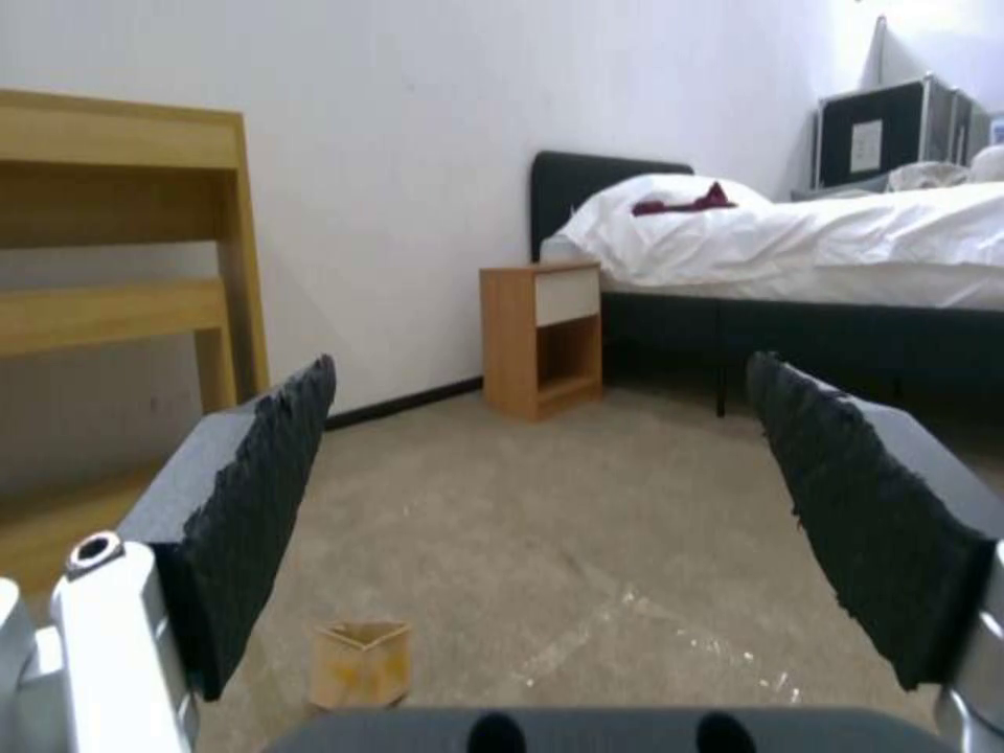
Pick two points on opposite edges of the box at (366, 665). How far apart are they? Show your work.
Physical span ≈ 14.9 cm
Edge pixels: (312, 665), (411, 665)
Span in the image = 411 − 312 = 99 px
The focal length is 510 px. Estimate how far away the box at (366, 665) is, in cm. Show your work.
Depth = focal length × physical span ÷ span in the image = 510 × 14.9 ÷ 99 = 76.8 cm
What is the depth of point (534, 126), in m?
2.504
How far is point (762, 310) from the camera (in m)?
1.727
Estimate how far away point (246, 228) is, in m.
1.292
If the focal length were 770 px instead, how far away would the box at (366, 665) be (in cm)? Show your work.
Depth = focal length × physical span ÷ span in the image = 770 × 14.9 ÷ 99 = 115.9 cm
